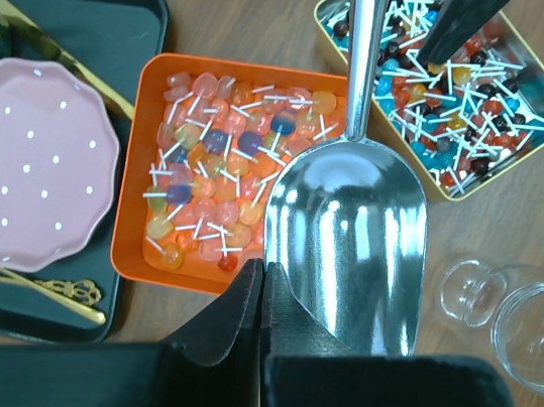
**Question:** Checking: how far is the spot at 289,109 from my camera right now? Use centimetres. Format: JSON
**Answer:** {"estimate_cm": 35.0}

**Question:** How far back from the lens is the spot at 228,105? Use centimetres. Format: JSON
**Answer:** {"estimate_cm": 35.8}

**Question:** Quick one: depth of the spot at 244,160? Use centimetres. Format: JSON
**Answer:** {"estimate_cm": 35.5}

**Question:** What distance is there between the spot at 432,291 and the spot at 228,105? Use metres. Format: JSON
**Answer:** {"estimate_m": 0.246}

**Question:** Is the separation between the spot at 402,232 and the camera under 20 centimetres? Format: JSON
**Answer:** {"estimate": true}

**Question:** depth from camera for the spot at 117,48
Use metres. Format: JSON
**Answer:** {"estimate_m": 0.382}

